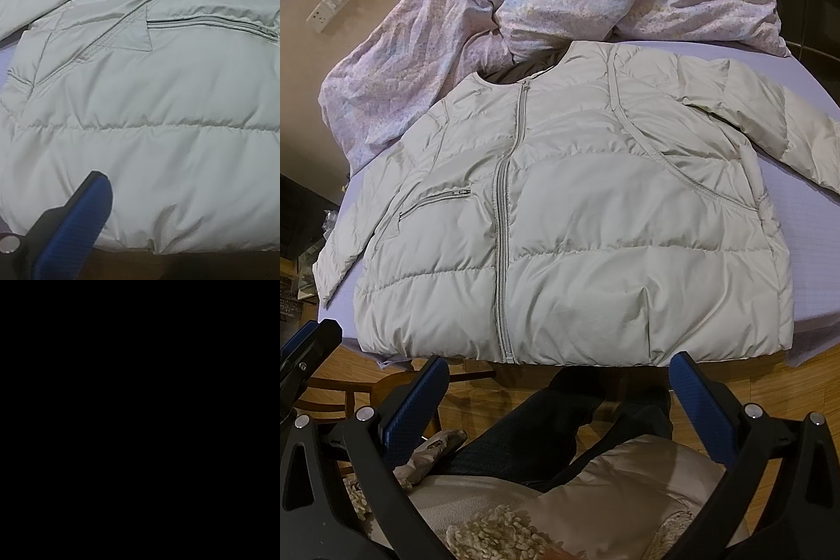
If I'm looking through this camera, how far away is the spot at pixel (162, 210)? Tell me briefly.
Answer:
It's 0.230 metres away.
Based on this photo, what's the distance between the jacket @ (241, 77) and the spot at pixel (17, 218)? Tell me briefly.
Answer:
Best guess: 0.222 metres.
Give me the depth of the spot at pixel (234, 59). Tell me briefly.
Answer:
I'd estimate 0.257 metres.
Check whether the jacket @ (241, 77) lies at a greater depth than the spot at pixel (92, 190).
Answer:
Yes
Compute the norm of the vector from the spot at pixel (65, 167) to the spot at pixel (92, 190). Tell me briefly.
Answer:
Approximately 0.156 metres.
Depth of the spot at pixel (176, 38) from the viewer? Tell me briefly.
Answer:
Roughly 0.270 metres.
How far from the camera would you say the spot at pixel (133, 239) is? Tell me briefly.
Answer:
0.236 metres.
